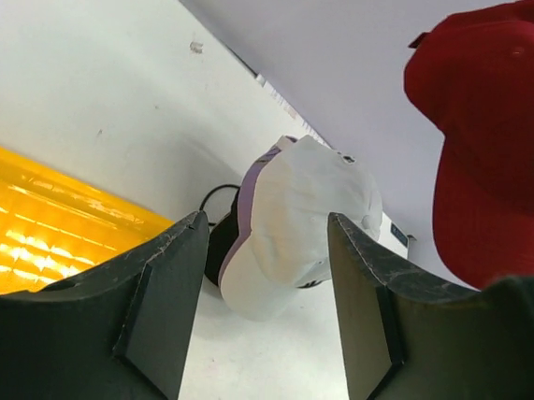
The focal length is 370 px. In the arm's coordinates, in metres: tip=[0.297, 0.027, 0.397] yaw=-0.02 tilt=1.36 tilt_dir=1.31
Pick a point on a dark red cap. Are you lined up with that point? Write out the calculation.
Dark red cap: pixel (496, 75)
Spot straight below the gripper: (10, 280)
Error right in the image ≈ 0.156 m
Error up in the image ≈ 0.123 m
Image right, in the arm's axes = (cos(yaw), sin(yaw)) = (cos(-0.02), sin(-0.02)) = (1.000, -0.020)
Image up, in the arm's axes = (-sin(yaw), cos(yaw)) = (0.020, 1.000)
Move = error right × image right + error up × image up = 0.156 × (1.000, -0.020) + 0.123 × (0.020, 1.000) = (0.158, 0.120) m
Target = tip + move = (0.297, 0.027) + (0.158, 0.120) = (0.455, 0.147) m
Distance to move = √(0.158² + 0.120²) = 0.198 m
Lined up (within 0.02 m)? 0.198 ≥ 0.02, so no
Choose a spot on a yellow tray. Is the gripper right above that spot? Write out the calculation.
Yellow tray: pixel (55, 226)
Spot straight below the gripper: (10, 280)
Error right in the image ≈ 0.030 m
Error up in the image ≈ 0.063 m
Image right, in the arm's axes = (cos(yaw), sin(yaw)) = (cos(-0.02), sin(-0.02)) = (1.000, -0.020)
Image up, in the arm's axes = (-sin(yaw), cos(yaw)) = (0.020, 1.000)
Move = error right × image right + error up × image up = 0.030 × (1.000, -0.020) + 0.063 × (0.020, 1.000) = (0.031, 0.062) m
Target = tip + move = (0.297, 0.027) + (0.031, 0.062) = (0.328, 0.089) m
Distance to move = √(0.031² + 0.062²) = 0.069 m
Lined up (within 0.02 m)? 0.069 ≥ 0.02, so no
